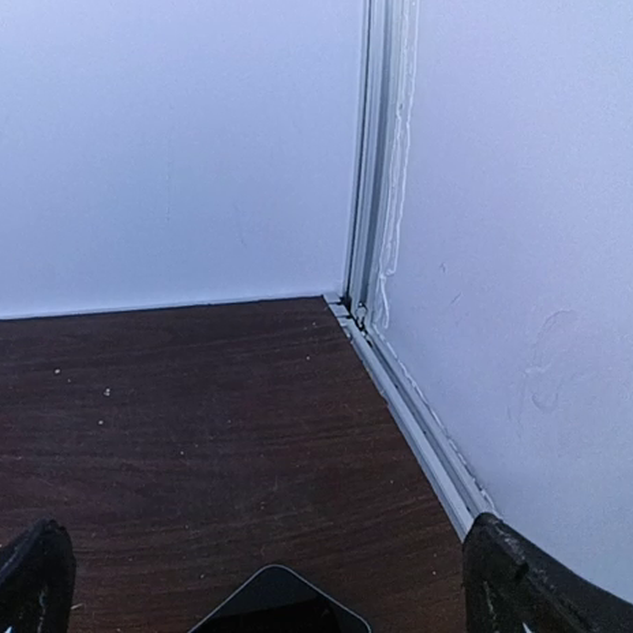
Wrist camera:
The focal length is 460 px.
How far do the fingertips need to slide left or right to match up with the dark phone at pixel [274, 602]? 6 millimetres right to line up with the dark phone at pixel [274, 602].
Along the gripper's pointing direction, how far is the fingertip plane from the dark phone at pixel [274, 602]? Roughly 62 millimetres.
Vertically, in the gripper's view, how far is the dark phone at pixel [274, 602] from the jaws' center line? Nudge it 136 millimetres down.
